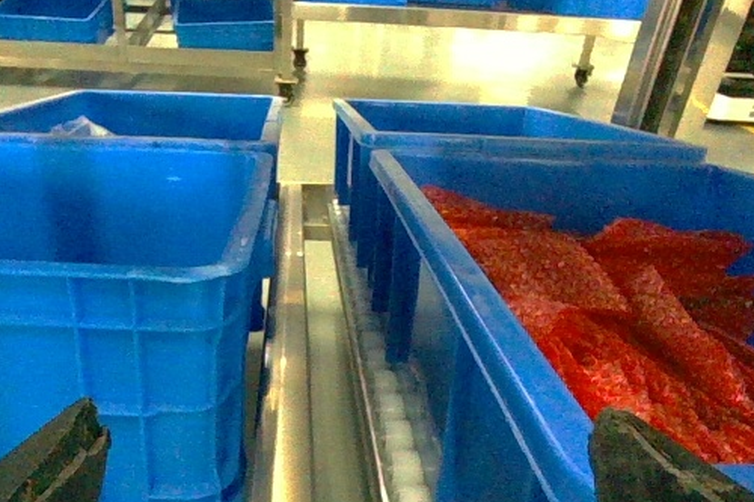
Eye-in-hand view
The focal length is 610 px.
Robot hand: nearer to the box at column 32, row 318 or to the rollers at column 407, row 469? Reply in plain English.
Of the rollers at column 407, row 469 and the box at column 32, row 318, the fingertips are closer to the box.
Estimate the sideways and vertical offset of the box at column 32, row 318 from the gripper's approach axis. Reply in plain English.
In the end effector's frame, pointing the fingers straight at the box at column 32, row 318 calls for a shift of 137 mm left and 85 mm down.
